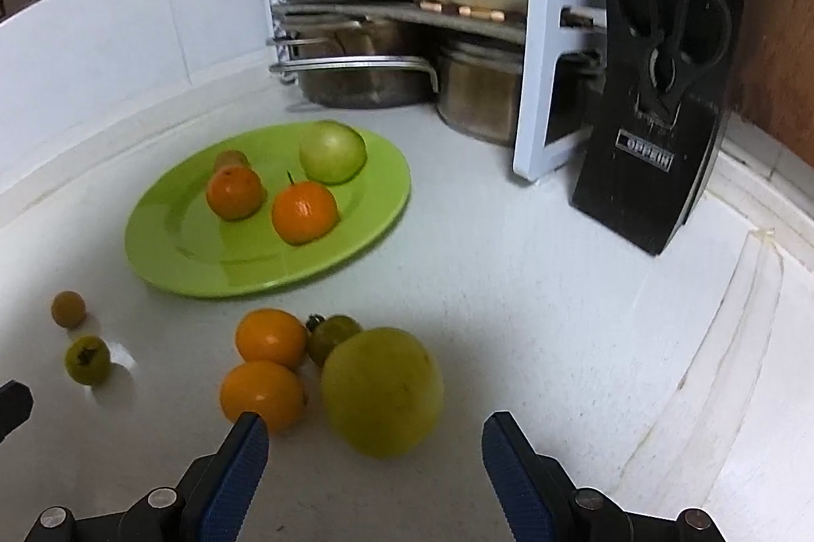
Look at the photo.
Viewed in portrait after a clockwise quarter-turn, does the black knife block at pixel (x=648, y=160) lie toward the bottom or top?
1) bottom
2) top
1) bottom

Panning a tight window horizontally from the green apple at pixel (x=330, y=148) toward the black knife block at pixel (x=648, y=160): is that a pan to the left or right?
1) right
2) left
1) right

In a depth image where larger numbers mean farther from the camera, which would have the larger value, the green apple or the large yellow-green fruit at pixel (x=382, y=382)?
1) the green apple
2) the large yellow-green fruit
1) the green apple

Cutting a taut straight cable from the camera to each object, which object, the large yellow-green fruit at pixel (x=382, y=382) or the green apple, gets the shorter cable?
1) the large yellow-green fruit
2) the green apple
1) the large yellow-green fruit

